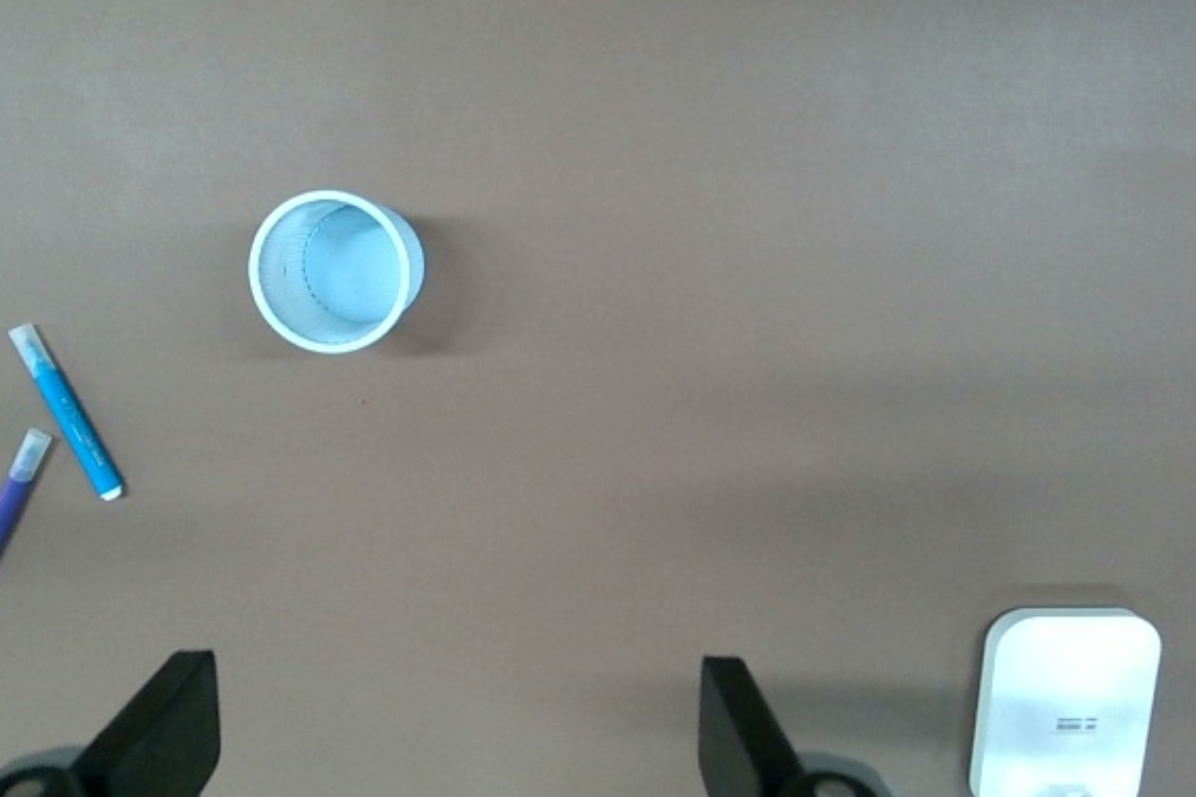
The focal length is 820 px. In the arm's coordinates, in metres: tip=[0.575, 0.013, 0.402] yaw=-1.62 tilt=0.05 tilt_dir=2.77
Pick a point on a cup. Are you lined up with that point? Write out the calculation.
Cup: pixel (336, 259)
Spot straight below the gripper: (510, 369)
Gap right in the image ~ -0.116 m
Gap up in the image ~ 0.075 m
Image right, in the arm's axes = (cos(yaw), sin(yaw)) = (cos(-1.62), sin(-1.62)) = (-0.049, -0.999)
Image up, in the arm's axes = (-sin(yaw), cos(yaw)) = (0.999, -0.049)
Move = gap right * image right + gap up * image up = -0.116 * (-0.049, -0.999) + 0.075 * (0.999, -0.049) = (0.081, 0.112) m
Target = tip + move = (0.575, 0.013) + (0.081, 0.112) = (0.656, 0.125) m
Length of the move = sqrt(0.081**2 + 0.112**2) = 0.138 m
Lined up (within 0.02 m)? 0.138 >= 0.02, so no
